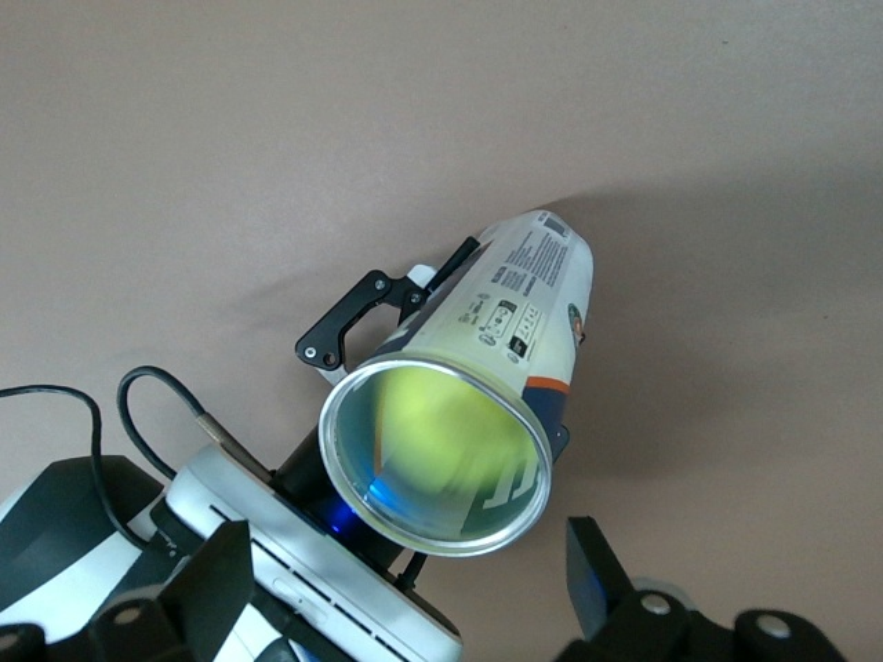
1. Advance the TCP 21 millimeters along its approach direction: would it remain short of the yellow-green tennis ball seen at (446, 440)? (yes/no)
yes
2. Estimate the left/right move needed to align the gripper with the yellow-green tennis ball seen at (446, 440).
right 1.2 centimeters
